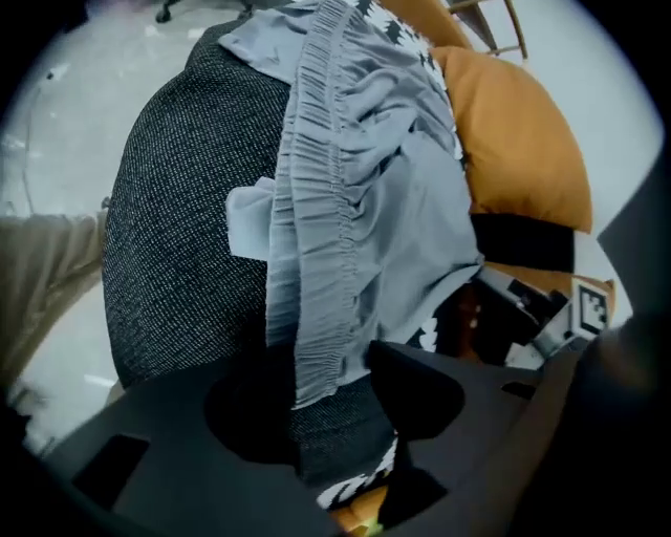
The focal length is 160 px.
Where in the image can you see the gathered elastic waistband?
(316,232)

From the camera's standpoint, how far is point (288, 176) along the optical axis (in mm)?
80

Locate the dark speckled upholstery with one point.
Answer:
(190, 211)
